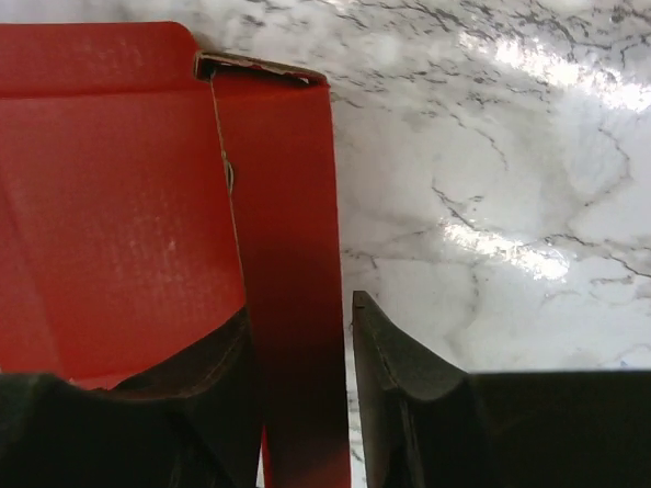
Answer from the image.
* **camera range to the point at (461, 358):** 19 centimetres
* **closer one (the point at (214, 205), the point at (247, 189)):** the point at (247, 189)
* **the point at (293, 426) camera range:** 12 centimetres
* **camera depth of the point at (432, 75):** 15 centimetres
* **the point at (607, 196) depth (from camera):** 16 centimetres
